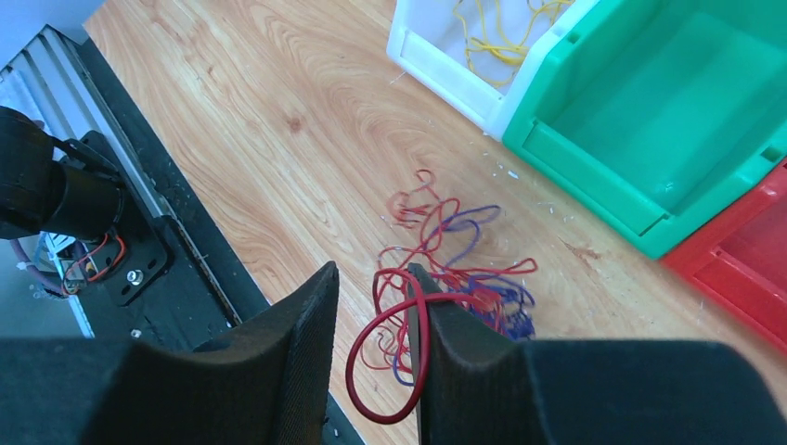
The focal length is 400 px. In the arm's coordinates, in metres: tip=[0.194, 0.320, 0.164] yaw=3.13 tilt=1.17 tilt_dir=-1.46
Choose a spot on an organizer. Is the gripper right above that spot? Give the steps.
Organizer: at (649, 125)
Where the gripper would land: (439, 303)
Gap right in the picture ≈ 0.153 m
Gap up in the picture ≈ 0.118 m
Picture right, in the arm's axes = (cos(yaw), sin(yaw)) = (cos(3.13), sin(3.13)) = (-1.000, 0.012)
Picture up, in the arm's axes = (-sin(yaw), cos(yaw)) = (-0.012, -1.000)
Move = gap right × picture right + gap up × picture up = 0.153 × (-1.000, 0.012) + 0.118 × (-0.012, -1.000) = (-0.154, -0.116) m
Goal = tip + move = (0.194, 0.320) + (-0.154, -0.116) = (0.040, 0.204) m
Distance to move = √((-0.154)² + (-0.116)²) = 0.193 m
Lined up (within 0.02 m)? 0.193 ≥ 0.02, so no
